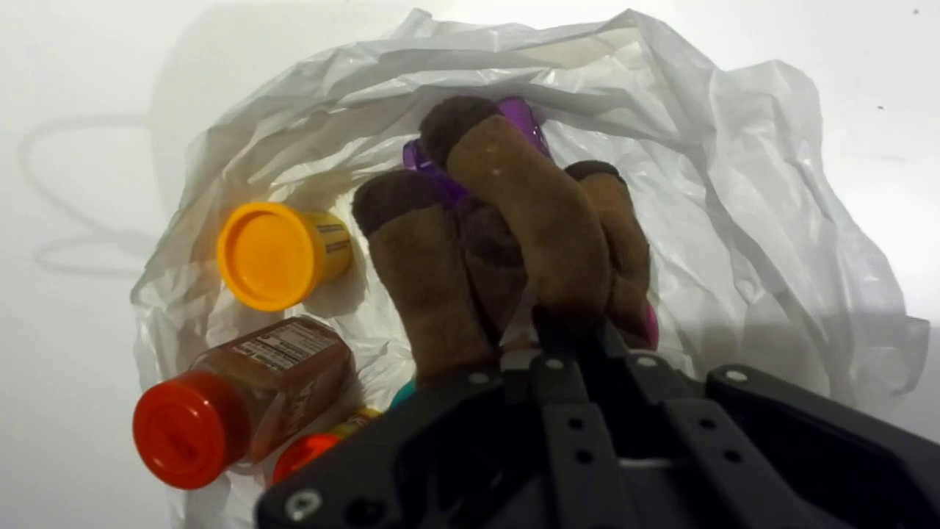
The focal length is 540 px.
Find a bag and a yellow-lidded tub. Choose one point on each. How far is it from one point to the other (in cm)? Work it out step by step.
Bag: pixel (742, 192), depth: about 19.4 cm
Yellow-lidded tub: pixel (269, 254), depth: about 25.1 cm
Gap in the image plane: about 19.3 cm
Depth gap = 25.1 - 19.4 = 5.7 cm
Straight-line distance = sqrt(gap in the image plane^2 + depth gap^2) = sqrt(19.3^2 + 5.7^2) = 20.1 cm
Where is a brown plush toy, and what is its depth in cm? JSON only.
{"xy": [562, 235], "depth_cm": 13.8}
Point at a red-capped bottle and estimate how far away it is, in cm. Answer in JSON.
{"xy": [278, 360], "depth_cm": 24.6}
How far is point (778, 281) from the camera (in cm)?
19.2
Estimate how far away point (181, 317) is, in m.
0.25
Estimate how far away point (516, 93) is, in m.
0.23
